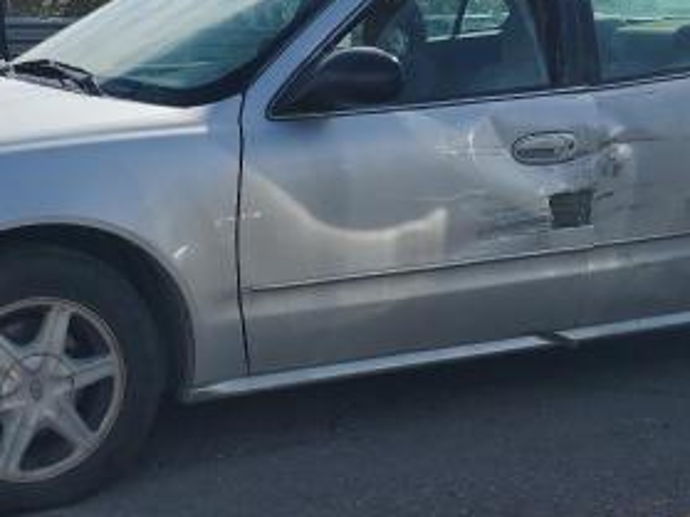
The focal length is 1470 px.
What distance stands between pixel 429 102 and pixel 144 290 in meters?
1.05

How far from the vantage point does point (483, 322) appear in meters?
4.60

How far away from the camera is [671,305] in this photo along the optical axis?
507 cm

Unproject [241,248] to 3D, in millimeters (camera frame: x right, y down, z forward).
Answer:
(-290, -28, 4096)

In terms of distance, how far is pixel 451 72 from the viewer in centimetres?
457

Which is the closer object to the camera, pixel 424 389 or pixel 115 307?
pixel 115 307

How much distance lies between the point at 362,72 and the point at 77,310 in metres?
1.06

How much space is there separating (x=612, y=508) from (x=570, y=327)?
86 centimetres

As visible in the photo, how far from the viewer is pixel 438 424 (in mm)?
4749

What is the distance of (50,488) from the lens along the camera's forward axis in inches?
154

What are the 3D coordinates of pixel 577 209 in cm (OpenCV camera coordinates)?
(73, -16, 470)

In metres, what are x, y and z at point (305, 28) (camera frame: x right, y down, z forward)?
(-0.12, -0.68, 4.33)

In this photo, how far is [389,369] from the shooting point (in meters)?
4.46

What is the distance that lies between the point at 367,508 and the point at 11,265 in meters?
1.17

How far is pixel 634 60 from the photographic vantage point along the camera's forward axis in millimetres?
4918

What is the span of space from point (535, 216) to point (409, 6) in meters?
0.76

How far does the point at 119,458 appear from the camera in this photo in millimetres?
4044

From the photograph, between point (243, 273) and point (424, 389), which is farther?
point (424, 389)

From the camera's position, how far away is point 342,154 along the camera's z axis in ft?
13.9

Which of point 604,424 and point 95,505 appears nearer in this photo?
point 95,505

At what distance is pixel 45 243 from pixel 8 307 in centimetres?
21
